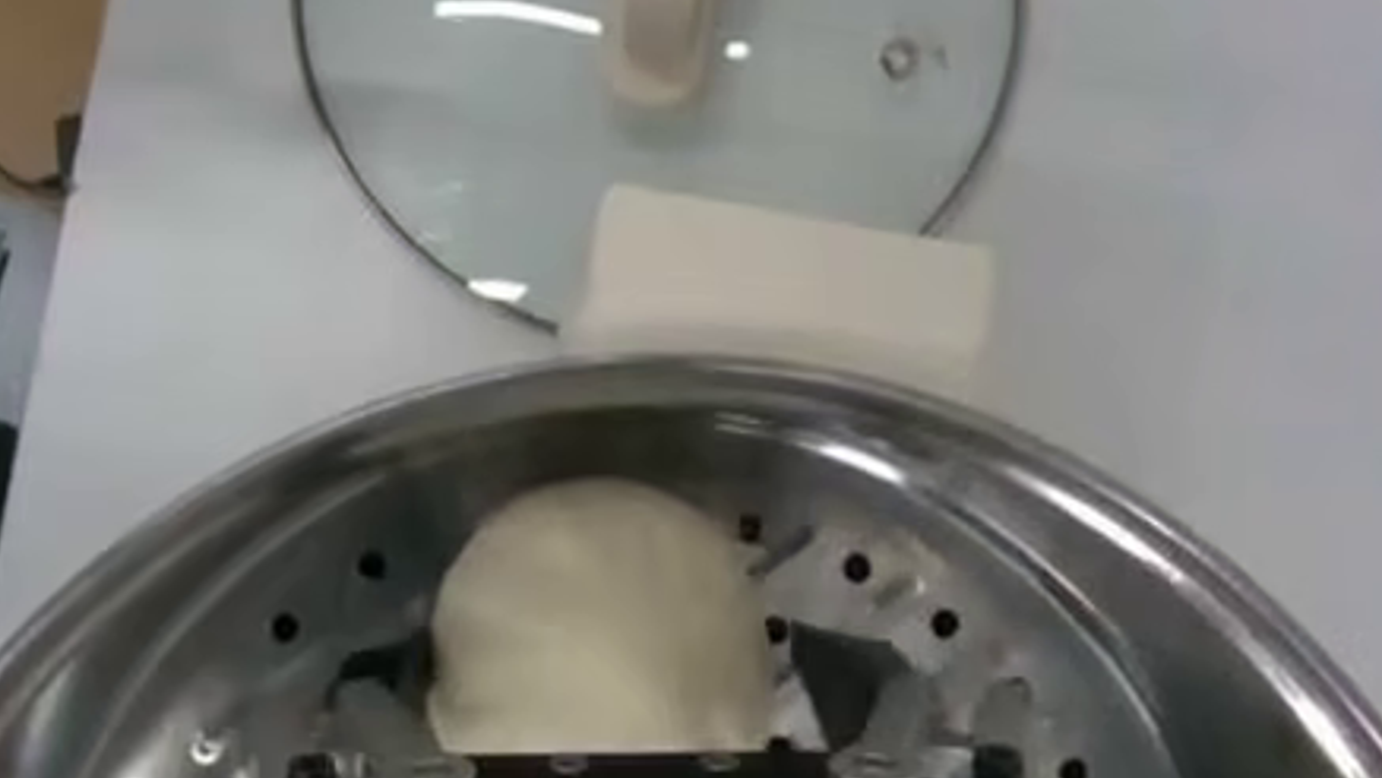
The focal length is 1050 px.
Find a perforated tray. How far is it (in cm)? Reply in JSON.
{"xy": [188, 763], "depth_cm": 24.4}
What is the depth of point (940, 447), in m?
0.182
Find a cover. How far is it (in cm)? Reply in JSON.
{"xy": [659, 36], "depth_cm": 36.0}
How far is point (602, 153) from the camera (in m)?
0.396
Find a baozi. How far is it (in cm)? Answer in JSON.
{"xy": [596, 615], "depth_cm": 22.8}
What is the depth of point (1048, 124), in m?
0.398
